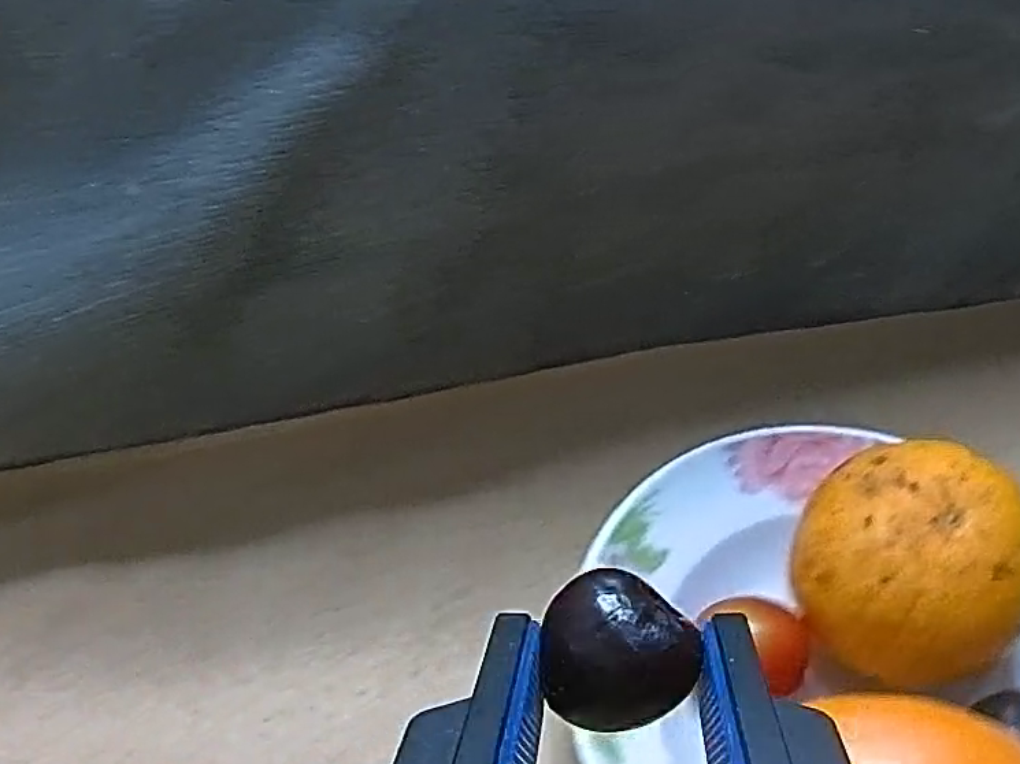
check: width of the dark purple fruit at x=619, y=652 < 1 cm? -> No
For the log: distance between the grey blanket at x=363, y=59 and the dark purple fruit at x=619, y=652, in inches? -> 5.8 in or so.
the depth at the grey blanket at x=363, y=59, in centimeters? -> I'd estimate 17.8 cm.
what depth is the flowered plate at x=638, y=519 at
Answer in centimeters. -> I'd say 23.3 cm.
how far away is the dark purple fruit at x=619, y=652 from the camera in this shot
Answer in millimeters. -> About 114 mm.
